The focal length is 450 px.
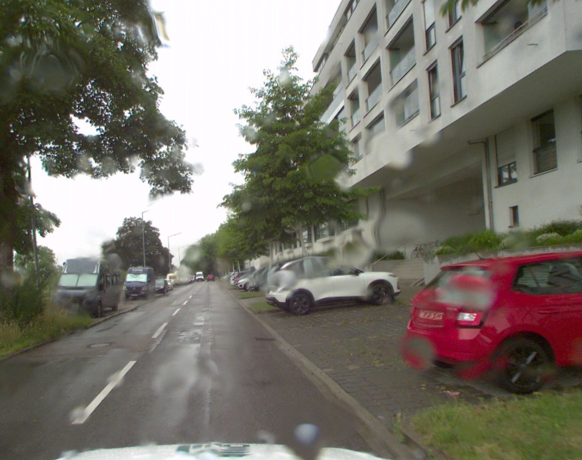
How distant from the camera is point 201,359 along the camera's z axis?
7.60 m

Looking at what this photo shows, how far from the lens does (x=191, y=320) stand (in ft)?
47.3

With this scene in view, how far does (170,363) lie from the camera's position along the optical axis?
24.2ft

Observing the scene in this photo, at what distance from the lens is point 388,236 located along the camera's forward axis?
3413 centimetres

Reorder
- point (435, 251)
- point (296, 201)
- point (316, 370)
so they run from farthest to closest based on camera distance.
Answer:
point (435, 251)
point (296, 201)
point (316, 370)

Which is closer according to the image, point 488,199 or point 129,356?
point 129,356

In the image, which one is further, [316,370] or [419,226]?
[419,226]

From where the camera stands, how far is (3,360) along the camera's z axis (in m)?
8.34

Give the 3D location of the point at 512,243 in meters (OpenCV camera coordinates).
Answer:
(7.12, 0.52, 16.55)

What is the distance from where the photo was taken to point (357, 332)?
10.4 meters

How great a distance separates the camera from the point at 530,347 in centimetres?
535

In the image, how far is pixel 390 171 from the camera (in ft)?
92.6

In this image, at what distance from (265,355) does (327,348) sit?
124cm

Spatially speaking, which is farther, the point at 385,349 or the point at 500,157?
the point at 500,157

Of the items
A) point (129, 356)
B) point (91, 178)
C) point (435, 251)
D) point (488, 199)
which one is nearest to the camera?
point (129, 356)

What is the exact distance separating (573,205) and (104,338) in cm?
1667

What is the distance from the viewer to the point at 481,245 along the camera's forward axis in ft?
59.6

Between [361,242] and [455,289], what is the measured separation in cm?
3373

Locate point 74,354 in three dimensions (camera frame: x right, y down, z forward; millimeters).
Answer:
(-4603, 2587, 8654)

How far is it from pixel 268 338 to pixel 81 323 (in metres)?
7.62

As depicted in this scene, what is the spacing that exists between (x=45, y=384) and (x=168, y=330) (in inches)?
236

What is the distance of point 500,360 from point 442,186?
2976cm

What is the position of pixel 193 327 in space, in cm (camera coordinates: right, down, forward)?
(-284, 276, 1238)
